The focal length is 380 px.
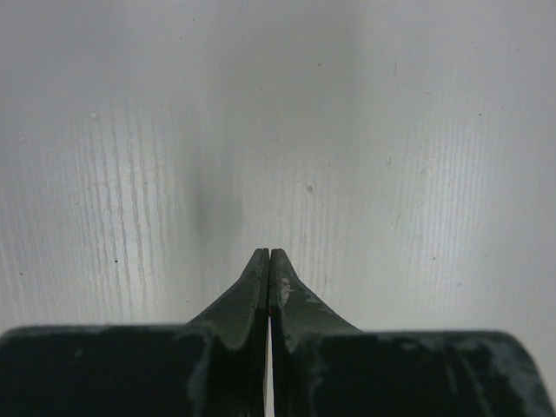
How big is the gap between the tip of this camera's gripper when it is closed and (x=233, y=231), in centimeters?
3.8

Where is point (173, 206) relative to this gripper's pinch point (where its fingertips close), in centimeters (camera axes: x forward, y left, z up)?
(2.4, 4.5, 2.0)

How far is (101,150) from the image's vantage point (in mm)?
162

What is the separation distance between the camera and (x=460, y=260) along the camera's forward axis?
21.0cm

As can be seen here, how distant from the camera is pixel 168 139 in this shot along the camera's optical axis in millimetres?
167

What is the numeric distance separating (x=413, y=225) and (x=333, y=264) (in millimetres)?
48

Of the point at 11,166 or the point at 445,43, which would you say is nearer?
the point at 11,166

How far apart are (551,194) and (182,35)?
8.46 inches

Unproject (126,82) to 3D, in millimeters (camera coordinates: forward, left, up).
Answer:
(159, 65, 54)

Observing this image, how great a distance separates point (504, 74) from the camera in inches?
7.60

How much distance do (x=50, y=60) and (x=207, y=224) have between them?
94 mm

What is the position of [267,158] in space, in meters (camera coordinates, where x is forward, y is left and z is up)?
(0.178, 0.005, 0.024)

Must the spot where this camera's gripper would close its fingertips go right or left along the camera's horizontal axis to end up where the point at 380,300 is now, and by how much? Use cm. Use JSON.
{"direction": "right", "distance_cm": 5.9}

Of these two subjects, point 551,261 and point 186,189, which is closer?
point 186,189

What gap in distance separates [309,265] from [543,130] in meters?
0.148

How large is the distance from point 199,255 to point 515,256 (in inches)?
7.08

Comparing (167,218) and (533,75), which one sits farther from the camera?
(533,75)

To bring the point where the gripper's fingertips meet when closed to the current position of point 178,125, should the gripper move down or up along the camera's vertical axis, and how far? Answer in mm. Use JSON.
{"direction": "up", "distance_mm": 56}

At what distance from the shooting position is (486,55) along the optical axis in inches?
7.44

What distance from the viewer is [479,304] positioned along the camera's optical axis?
0.219 meters

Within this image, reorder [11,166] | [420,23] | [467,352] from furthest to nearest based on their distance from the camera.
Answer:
1. [420,23]
2. [11,166]
3. [467,352]

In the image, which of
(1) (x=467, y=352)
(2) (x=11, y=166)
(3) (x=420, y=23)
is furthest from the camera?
(3) (x=420, y=23)

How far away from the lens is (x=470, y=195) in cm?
20.3

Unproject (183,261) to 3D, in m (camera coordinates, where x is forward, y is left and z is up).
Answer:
(0.180, 0.045, -0.025)

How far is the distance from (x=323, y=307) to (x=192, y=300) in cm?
11.2

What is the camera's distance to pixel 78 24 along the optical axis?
0.151m

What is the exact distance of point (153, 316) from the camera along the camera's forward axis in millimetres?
182
